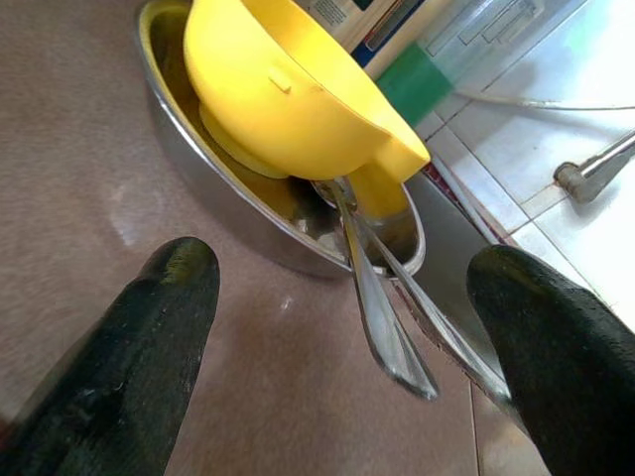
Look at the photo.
Where along the depth axis is point (405, 90), counting from the camera in centimetres?
Answer: 36.4 cm
Where along the depth axis is point (251, 103), counting from the camera in centimetres?
Answer: 14.6 cm
Where along the depth axis is point (331, 416), counting from the camera in centimetres?
Answer: 13.3 cm
Where along the depth axis is point (541, 270), counting from the camera in centimetres?
Answer: 8.0 cm
Where along the depth axis is point (166, 459), counting from the camera in centimetres?
Answer: 7.1 cm
